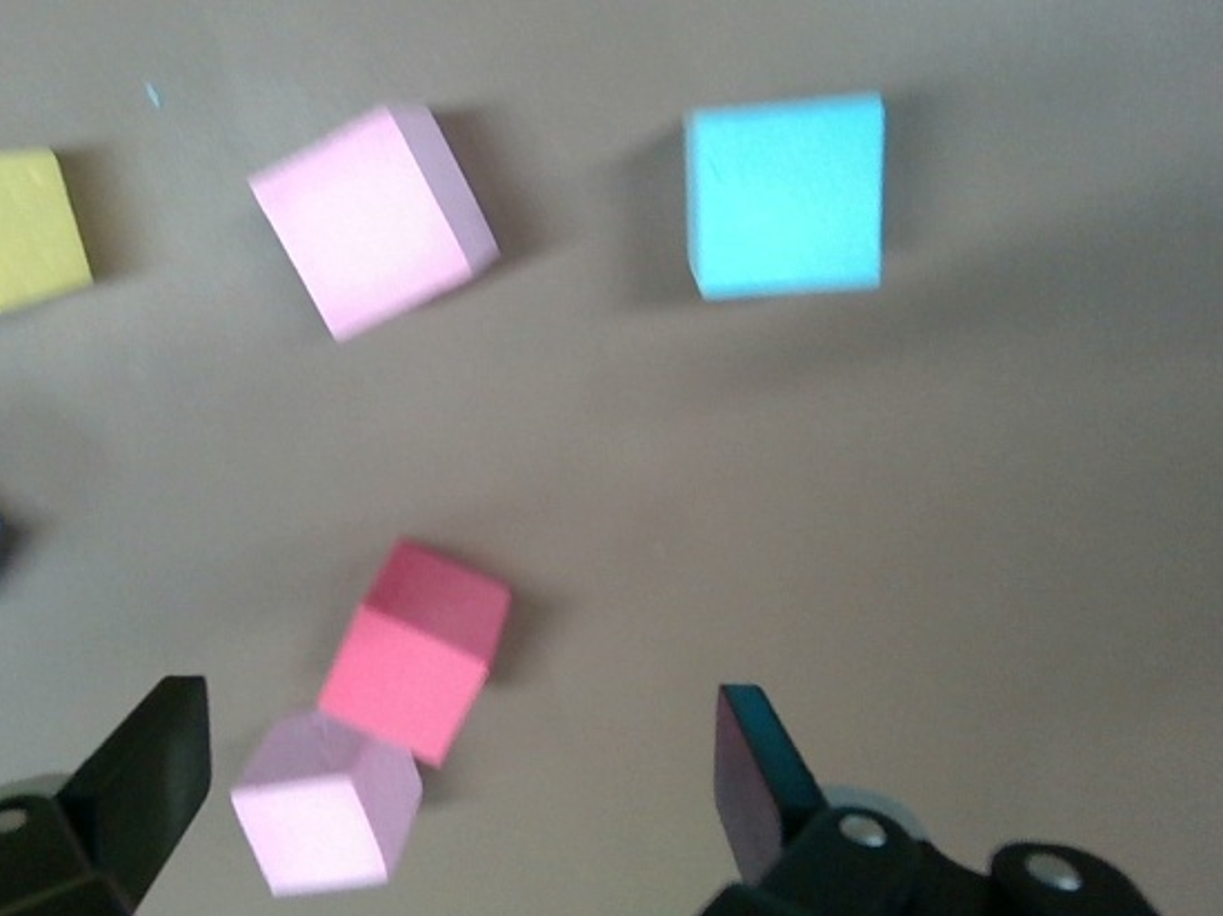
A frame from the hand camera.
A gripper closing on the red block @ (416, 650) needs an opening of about 2.4 inches.
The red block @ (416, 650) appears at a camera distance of 14.2 inches.
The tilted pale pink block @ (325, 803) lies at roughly 15.5 inches from the camera.
